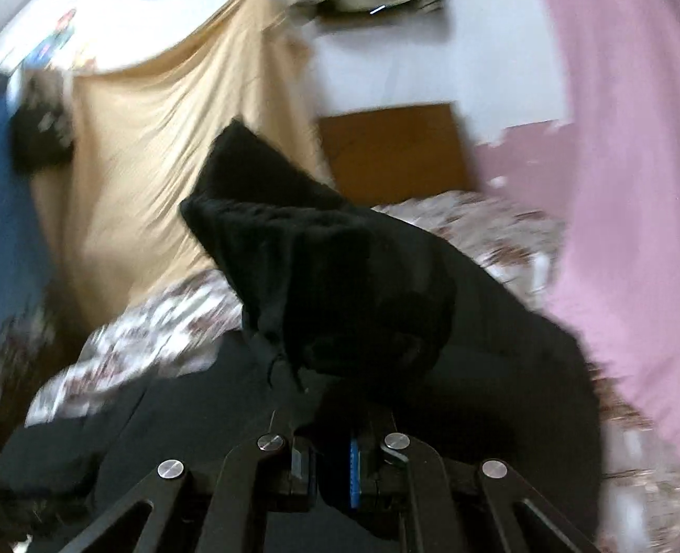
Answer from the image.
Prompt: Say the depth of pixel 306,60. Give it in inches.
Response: 50.3 inches.

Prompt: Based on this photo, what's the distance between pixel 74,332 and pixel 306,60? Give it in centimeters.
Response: 161.6 centimeters.

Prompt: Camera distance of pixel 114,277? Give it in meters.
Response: 0.934 meters.

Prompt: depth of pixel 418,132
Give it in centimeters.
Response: 134.5 centimeters.

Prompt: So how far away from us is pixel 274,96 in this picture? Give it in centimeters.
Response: 122.2 centimeters.

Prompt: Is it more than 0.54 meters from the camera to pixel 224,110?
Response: Yes.

